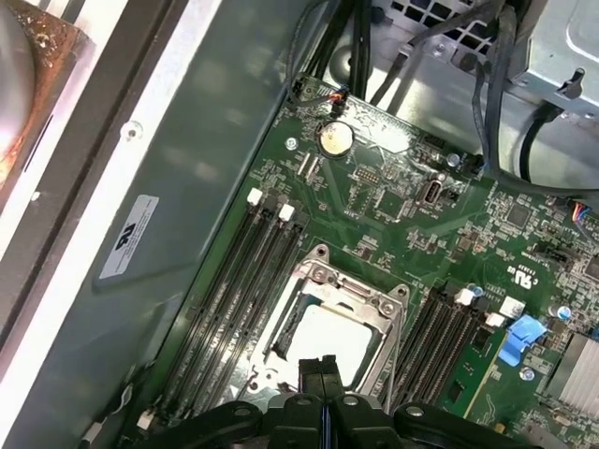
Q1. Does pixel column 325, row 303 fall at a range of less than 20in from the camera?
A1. Yep.

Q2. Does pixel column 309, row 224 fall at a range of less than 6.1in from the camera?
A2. Nope.

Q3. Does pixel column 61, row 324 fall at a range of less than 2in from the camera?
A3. Nope.

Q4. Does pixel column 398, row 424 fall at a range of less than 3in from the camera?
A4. Nope.

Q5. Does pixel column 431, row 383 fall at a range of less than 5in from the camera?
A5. Nope.

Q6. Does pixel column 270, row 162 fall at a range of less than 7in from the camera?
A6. Nope.

